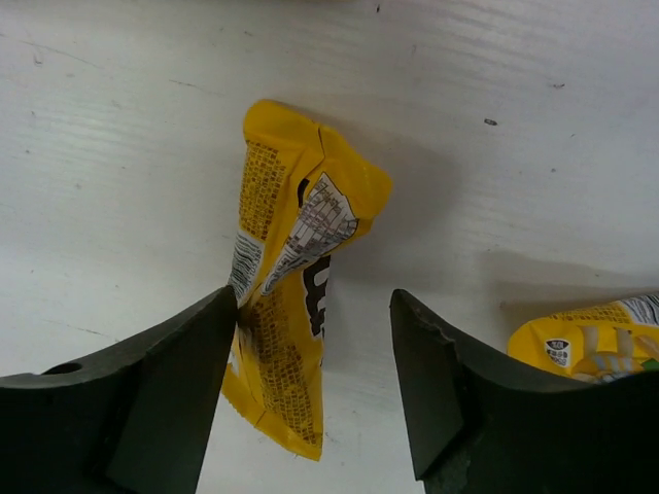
Distance from the fingertips to the snack bag at (312, 196): 43 mm.
